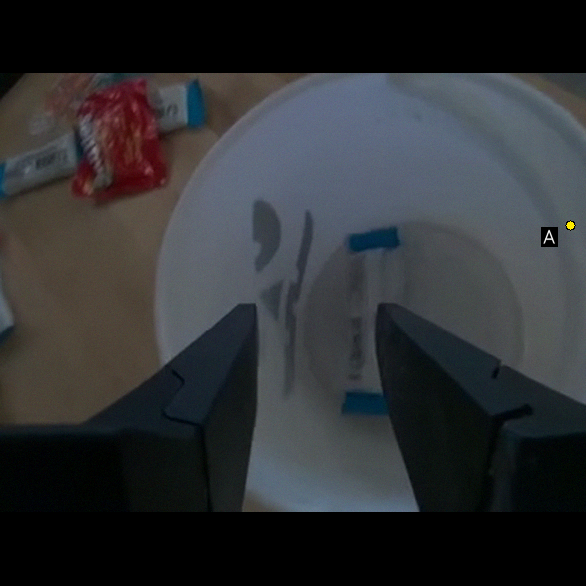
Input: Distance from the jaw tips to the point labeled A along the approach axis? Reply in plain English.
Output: Counting only the direction the gripper points, the point labeled A is ahead of the jaw tips by 5.6 cm.
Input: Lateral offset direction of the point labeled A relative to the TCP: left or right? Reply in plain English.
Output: The lateral correction needed for the point labeled A is to the right.
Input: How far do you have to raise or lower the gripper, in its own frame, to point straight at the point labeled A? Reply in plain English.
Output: In the gripper's frame, the point labeled A's up/down displacement from the approach line is 0.4 cm up.
